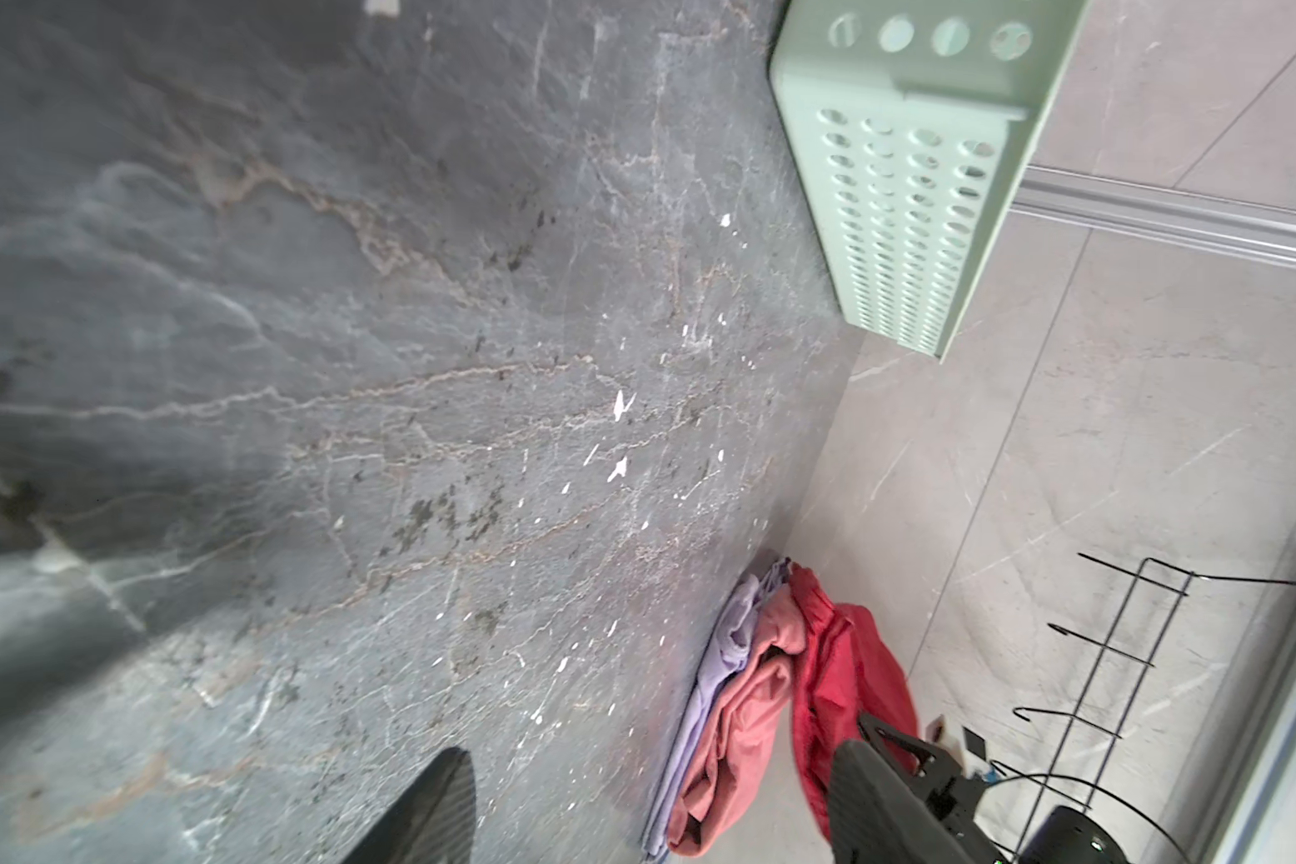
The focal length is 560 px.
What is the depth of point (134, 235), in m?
0.062
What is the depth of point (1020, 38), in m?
0.144
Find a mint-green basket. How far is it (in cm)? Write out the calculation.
Pixel: (914, 77)
Edges: (771, 77), (1020, 176)
Size in pixels = sqrt((1020 - 771)^2 + (176 - 77)^2) = 268 px
Actual size ≈ 8.2 cm
Distance = focal length * actual size / size in pixels = 560 * 8.2 / 268 = 17.1 cm
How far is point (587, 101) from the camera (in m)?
0.117
